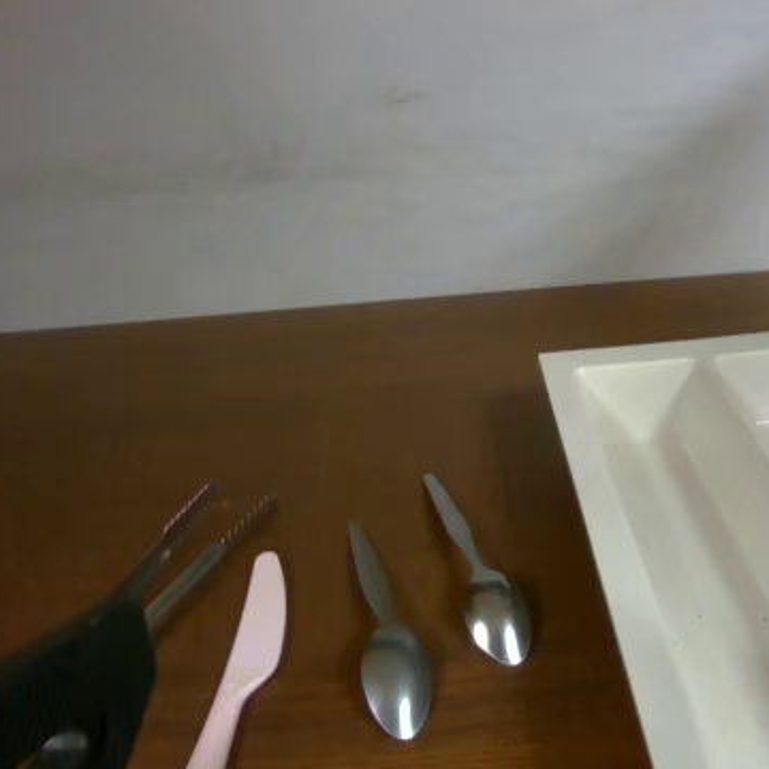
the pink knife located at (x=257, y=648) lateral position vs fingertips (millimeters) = 99 to the left
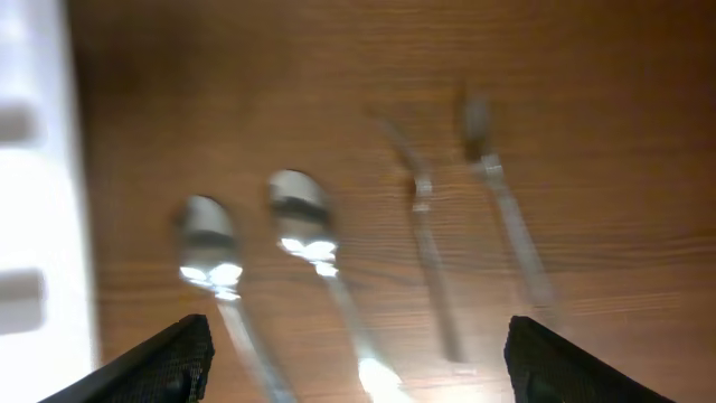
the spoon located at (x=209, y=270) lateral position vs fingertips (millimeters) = 101 to the left
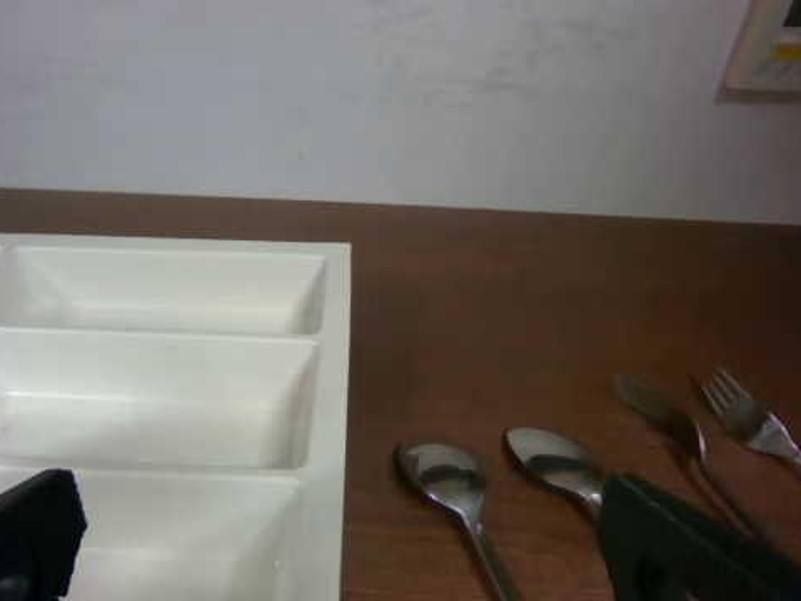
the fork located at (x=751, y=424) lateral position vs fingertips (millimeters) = 263 to the right
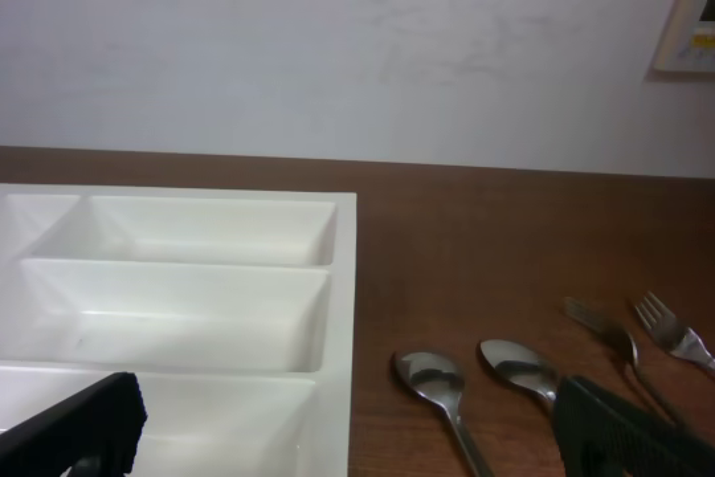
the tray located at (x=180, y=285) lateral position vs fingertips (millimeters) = 129 to the left
